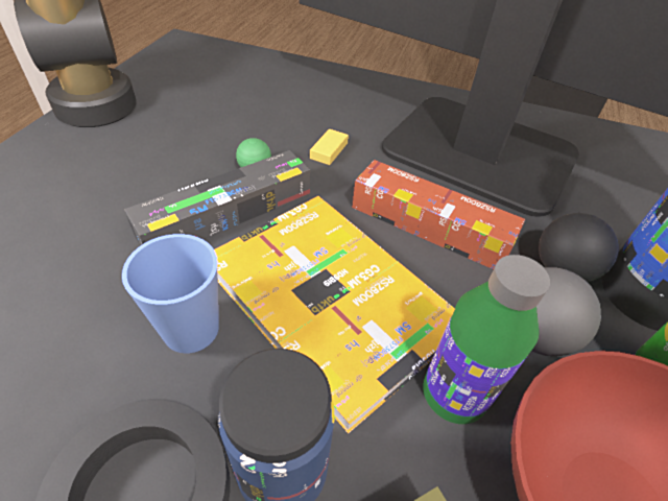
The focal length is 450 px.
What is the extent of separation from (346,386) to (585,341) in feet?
0.61

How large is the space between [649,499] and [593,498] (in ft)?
0.13

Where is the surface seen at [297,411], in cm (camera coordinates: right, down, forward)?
(-1.8, 8.0, 22.3)

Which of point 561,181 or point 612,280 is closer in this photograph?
point 612,280

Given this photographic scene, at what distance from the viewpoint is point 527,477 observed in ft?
0.99

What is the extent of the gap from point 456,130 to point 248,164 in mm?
281

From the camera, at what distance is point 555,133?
2.062 feet

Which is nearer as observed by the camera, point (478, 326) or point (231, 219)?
point (478, 326)

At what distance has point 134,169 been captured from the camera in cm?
52.5

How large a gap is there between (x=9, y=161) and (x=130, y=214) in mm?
222

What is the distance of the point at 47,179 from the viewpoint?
506 millimetres

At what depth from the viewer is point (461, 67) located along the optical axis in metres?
2.51

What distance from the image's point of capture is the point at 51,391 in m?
0.34

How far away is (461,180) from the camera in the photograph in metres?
0.53

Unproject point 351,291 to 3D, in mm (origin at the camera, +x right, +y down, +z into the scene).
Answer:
(15, 37, 400)

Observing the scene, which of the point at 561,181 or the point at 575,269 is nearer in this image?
the point at 575,269

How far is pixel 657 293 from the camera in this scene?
389 mm
